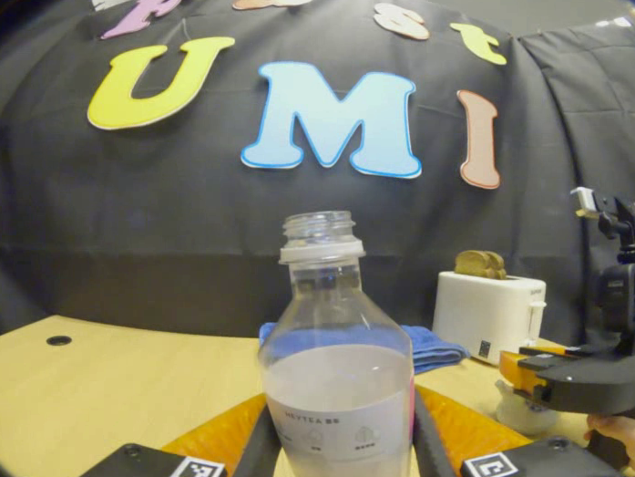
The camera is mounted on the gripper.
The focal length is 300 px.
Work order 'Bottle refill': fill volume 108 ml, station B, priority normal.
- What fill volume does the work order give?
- 108 ml
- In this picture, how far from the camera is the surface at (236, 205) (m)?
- 0.535 meters
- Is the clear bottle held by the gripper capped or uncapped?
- The bottle is uncapped, with its threaded neck exposed.
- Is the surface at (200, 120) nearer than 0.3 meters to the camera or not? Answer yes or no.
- no
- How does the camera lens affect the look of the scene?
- The view looks wide-angle, with some distortion that makes the edges of the scene appear curved.
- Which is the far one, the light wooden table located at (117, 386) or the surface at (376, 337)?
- the light wooden table located at (117, 386)
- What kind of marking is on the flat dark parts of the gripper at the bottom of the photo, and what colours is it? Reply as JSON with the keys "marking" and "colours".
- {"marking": "square fiducial tag", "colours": ["black", "white"]}
